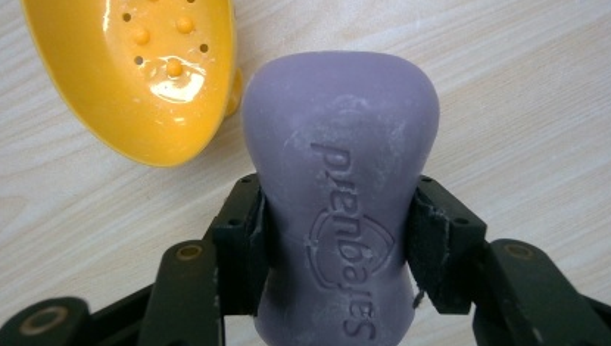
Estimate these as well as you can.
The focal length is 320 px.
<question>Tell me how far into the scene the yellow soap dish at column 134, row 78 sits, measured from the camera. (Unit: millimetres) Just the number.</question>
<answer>150</answer>
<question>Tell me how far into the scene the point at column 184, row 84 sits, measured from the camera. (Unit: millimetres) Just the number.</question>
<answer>153</answer>
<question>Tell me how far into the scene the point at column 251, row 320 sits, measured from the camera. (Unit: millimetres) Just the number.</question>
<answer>187</answer>
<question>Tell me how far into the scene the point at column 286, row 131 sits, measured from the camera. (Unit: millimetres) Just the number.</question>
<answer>73</answer>
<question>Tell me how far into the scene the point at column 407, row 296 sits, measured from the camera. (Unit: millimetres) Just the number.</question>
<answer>90</answer>
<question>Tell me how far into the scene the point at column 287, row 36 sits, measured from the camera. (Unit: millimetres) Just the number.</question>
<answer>176</answer>
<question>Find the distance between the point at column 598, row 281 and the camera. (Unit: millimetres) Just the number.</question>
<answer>200</answer>
